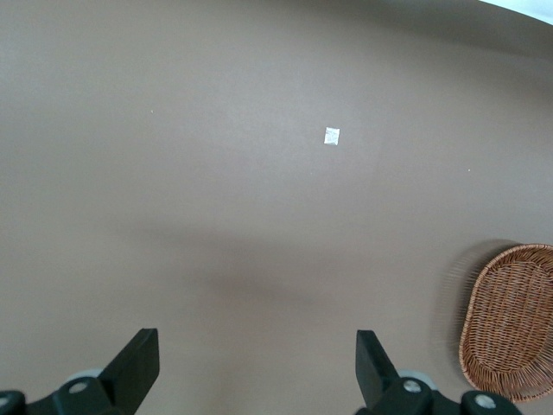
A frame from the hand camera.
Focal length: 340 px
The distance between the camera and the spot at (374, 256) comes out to 24.4 inches.
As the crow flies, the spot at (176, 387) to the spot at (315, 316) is 11.7 inches.
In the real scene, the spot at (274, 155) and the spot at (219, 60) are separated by 7.2 inches, point to point.
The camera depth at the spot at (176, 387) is 25.0 inches.
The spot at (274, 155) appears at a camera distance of 23.1 inches.
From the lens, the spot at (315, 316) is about 24.8 inches away.
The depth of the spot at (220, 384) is 25.1 inches.
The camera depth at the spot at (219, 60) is 22.1 inches.
